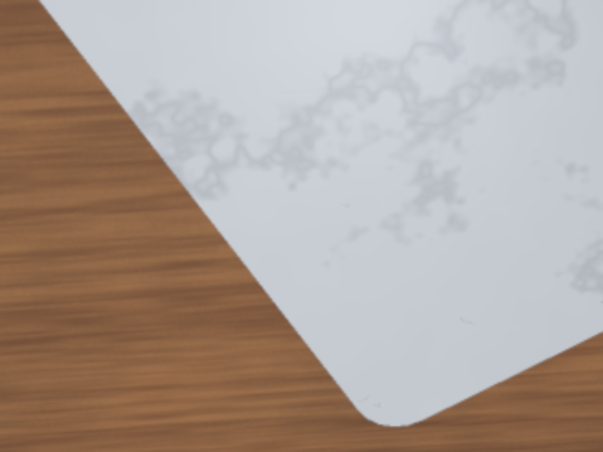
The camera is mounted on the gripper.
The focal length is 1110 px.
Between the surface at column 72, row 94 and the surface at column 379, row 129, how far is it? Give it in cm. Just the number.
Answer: 7.4
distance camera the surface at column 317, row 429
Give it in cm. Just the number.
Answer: 31.8
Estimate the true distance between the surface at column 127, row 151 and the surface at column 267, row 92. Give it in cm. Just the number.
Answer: 3.8
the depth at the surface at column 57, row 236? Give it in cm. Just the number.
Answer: 28.1
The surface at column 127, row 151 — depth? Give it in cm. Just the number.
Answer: 27.0
